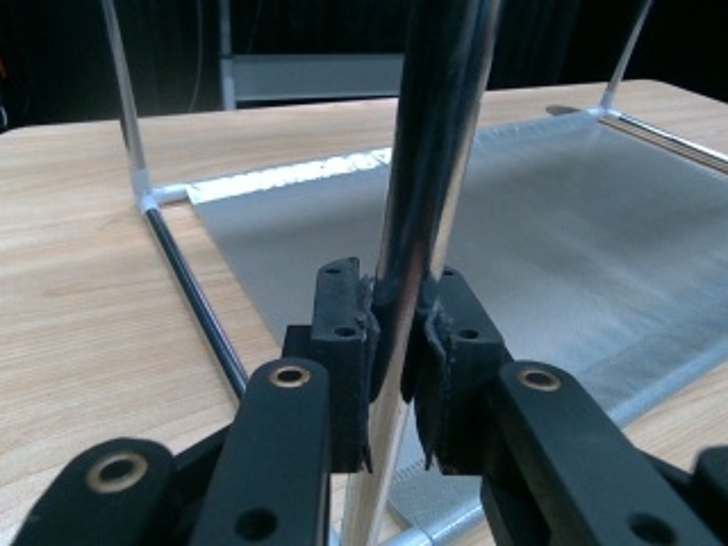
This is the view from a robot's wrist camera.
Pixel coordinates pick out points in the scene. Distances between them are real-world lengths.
Distance (pixel (14, 149), pixel (683, 117)):
68.2 cm
depth gap pixel (14, 149) vs the upright post at pixel (424, 171):
28.8 cm
camera distance pixel (710, 69) minus pixel (301, 228):
86.2 cm
depth to pixel (647, 183):
42.8 cm
est. distance pixel (301, 228) to the upright post at pixel (424, 171):
24.6 cm
more remote of pixel (458, 358) and pixel (601, 249):
Pixel (601, 249)
spatial distance pixel (458, 358) to pixel (710, 69):
143.3 cm
